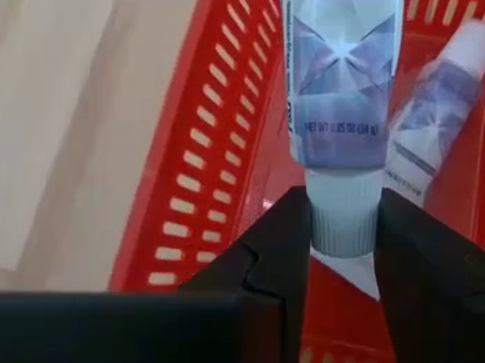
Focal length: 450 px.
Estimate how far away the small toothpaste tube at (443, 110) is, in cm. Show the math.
True size: about 2.0 cm
Opposite edges: (412, 94), (464, 121)
Size in pixels = sqrt((464 - 412)^2 + (121 - 94)^2) = 59 px
Distance = focal length * true size / size in pixels = 450 * 2.0 / 59 = 15.3 cm
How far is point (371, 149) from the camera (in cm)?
8.7
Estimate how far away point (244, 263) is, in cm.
6.7
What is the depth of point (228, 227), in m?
0.158
